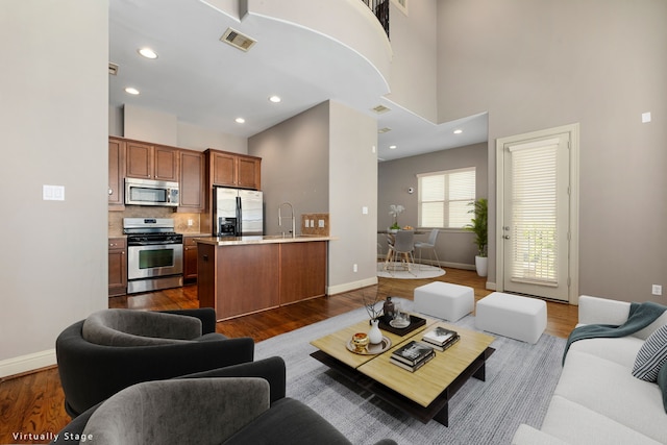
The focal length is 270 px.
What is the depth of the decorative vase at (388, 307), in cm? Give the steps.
Opposite edges: (388, 296), (389, 318)
Real span ≈ 17.9 cm
Span in pixels = √((389 - 388)² + (318 - 296)²) = 22 px
Distance = focal length · real span / span in pixels = 270 · 17.9 / 22 = 219.7 cm
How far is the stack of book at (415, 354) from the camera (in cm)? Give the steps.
Opposite edges: (398, 366), (427, 344)
Real span ≈ 22.1 cm
Span in pixels = √((427 - 398)² + (366 - 344)²) = 36 px
Distance = focal length · real span / span in pixels = 270 · 22.1 / 36 = 165.8 cm
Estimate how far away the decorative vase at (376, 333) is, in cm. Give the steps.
Opposite edges: (371, 320), (378, 344)
Real span ≈ 16.7 cm
Span in pixels = √((378 - 371)² + (344 - 320)²) = 25 px
Distance = focal length · real span / span in pixels = 270 · 16.7 / 25 = 180.4 cm
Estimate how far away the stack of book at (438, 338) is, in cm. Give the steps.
Opposite edges: (424, 334), (453, 344)
Real span ≈ 21.3 cm
Span in pixels = √((453 - 424)² + (344 - 334)²) = 31 px
Distance = focal length · real span / span in pixels = 270 · 21.3 / 31 = 185.5 cm
